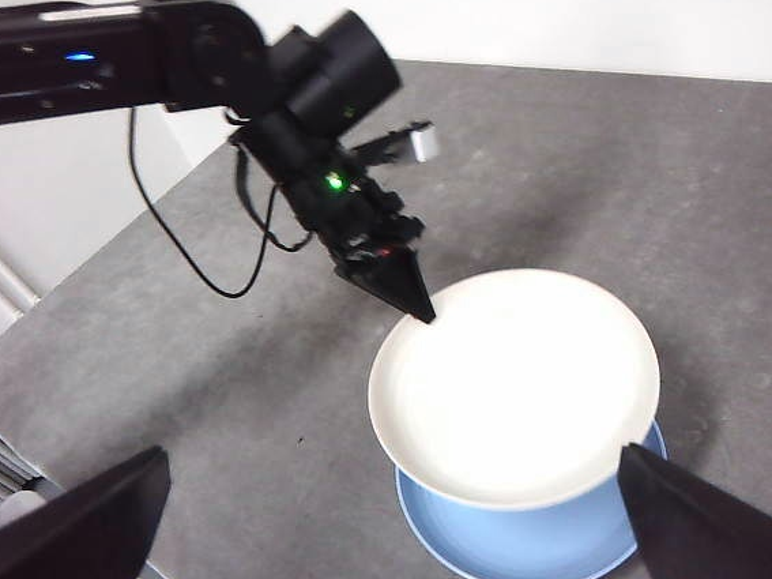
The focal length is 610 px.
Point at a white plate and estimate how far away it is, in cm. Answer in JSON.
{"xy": [505, 403], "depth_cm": 44.7}
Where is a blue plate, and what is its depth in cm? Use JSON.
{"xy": [560, 546], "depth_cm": 43.2}
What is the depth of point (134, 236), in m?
0.849
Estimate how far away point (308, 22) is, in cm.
104.3
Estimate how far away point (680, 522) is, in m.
0.099
